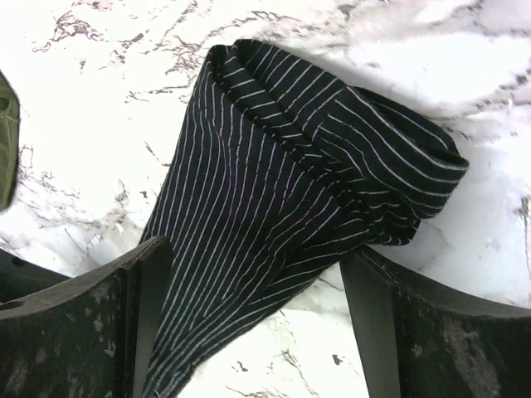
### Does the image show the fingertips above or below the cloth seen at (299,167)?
below

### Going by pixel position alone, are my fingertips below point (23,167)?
yes

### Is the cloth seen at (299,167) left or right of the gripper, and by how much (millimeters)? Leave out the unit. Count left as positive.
-19

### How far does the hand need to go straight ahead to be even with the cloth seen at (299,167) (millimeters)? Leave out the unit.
19

